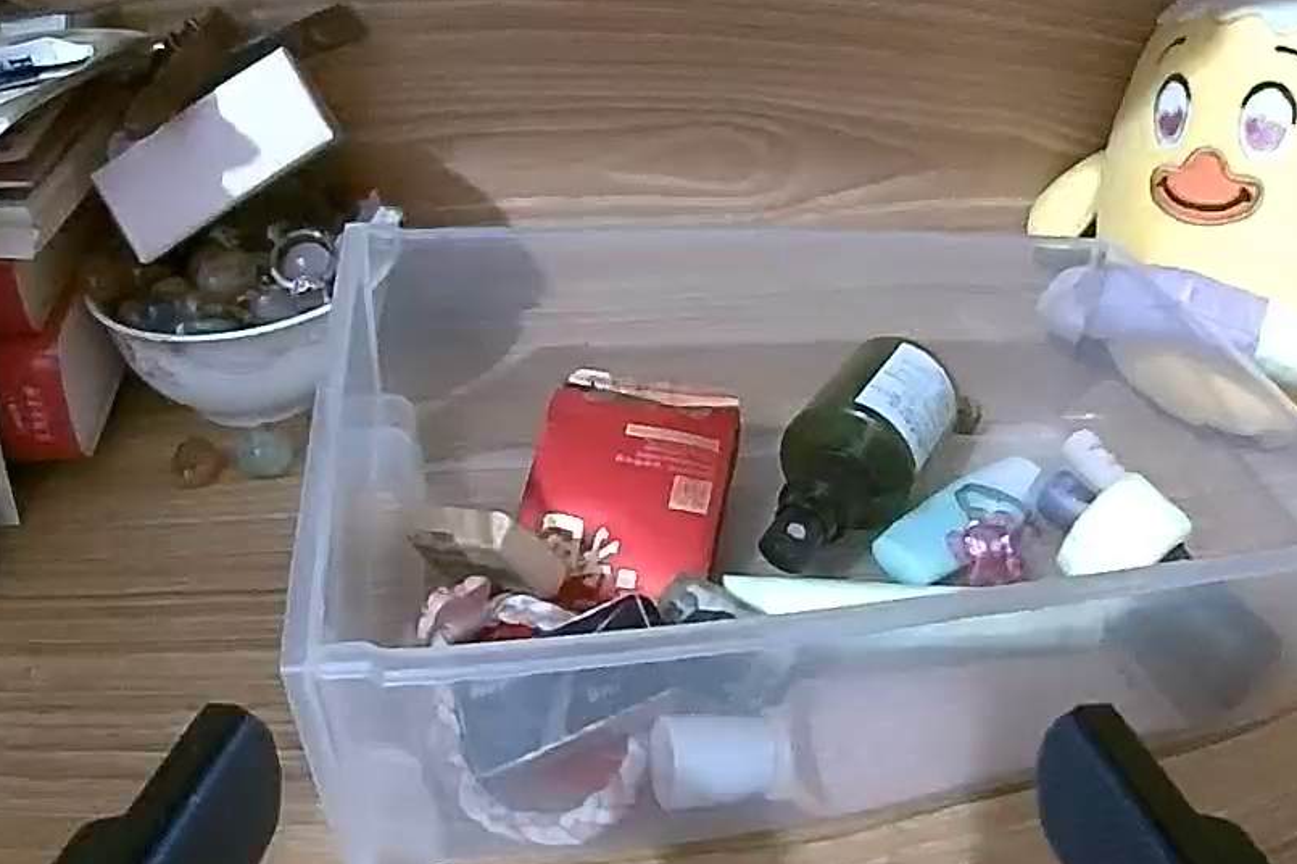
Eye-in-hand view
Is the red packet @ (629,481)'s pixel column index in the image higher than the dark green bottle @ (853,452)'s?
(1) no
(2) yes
(1) no

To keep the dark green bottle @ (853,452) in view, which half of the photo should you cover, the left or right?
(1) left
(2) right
(1) left

